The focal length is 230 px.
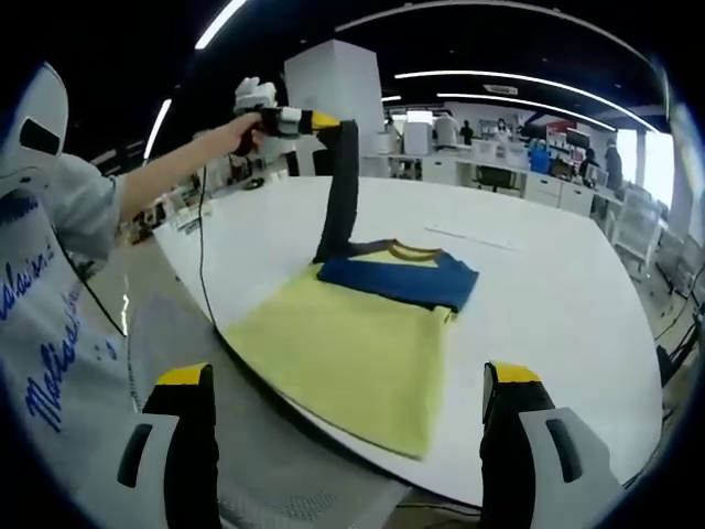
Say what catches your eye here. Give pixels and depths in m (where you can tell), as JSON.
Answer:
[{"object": "white pillar", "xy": [336, 99], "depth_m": 2.512}, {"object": "dark grey sleeve", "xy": [342, 187]}, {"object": "white table", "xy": [562, 309]}, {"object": "yellow shirt", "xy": [350, 355], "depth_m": 0.317}]

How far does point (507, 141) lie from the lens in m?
1.721

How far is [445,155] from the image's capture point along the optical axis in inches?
88.58

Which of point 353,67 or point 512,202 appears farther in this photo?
point 353,67

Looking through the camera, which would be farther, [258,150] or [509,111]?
[509,111]

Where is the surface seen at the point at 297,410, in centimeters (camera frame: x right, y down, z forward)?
(-6.4, 18.6, 25.2)

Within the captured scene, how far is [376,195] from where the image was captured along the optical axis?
3.315 feet

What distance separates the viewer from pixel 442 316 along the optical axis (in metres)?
0.342

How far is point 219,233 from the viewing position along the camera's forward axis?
2.846 ft

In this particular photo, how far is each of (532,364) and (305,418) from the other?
12.90 inches

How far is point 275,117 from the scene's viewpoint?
30.7 cm

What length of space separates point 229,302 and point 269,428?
0.958 ft

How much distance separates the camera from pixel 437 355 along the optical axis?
11.34 inches

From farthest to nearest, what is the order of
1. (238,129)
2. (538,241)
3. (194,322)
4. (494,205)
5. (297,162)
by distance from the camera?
(297,162) → (494,205) → (538,241) → (194,322) → (238,129)

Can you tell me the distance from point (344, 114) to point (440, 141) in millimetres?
2210

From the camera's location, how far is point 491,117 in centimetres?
477.2

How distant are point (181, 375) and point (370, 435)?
0.219 m

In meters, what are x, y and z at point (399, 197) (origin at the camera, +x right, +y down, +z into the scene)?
(0.218, -0.284, 0.946)
